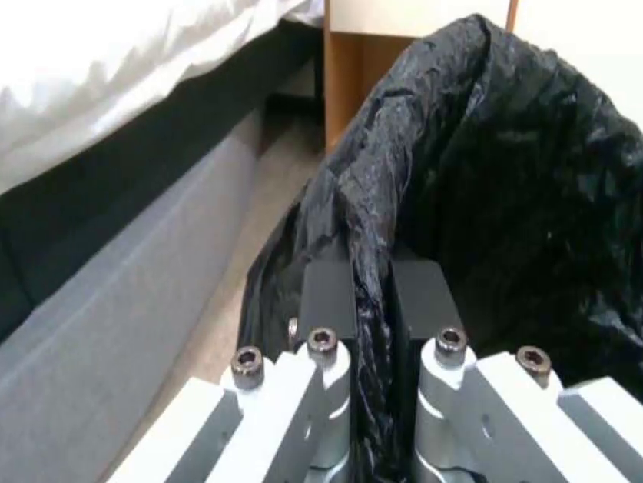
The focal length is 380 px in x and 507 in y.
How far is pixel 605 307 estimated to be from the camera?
200mm

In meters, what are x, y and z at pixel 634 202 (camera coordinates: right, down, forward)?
(0.159, -0.015, 0.186)

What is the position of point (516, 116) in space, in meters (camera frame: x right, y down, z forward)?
(0.090, -0.043, 0.172)

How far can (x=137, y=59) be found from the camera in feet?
1.29

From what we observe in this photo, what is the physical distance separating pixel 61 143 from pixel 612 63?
3.900ft

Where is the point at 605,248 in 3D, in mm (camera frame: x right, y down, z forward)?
(152, 3, 196)

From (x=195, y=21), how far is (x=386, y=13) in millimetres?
470

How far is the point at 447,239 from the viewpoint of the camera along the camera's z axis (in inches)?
7.60

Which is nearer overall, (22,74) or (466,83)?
(466,83)

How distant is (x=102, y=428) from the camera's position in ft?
1.52

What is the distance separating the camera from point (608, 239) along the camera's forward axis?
195 millimetres

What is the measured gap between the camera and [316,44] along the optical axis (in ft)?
3.48

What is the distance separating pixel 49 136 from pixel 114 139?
0.406ft

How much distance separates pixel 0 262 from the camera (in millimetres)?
355

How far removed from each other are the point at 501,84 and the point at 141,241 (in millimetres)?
464

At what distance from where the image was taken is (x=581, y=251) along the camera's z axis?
20.0 cm

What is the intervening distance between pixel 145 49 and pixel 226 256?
0.39 metres

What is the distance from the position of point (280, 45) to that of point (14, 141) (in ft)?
2.05

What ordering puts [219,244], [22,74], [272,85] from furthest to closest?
[272,85] → [219,244] → [22,74]

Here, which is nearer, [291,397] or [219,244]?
[291,397]

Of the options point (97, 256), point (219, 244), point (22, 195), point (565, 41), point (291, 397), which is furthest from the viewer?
point (565, 41)

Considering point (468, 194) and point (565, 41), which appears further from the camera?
point (565, 41)

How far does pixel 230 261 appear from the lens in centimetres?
76.4
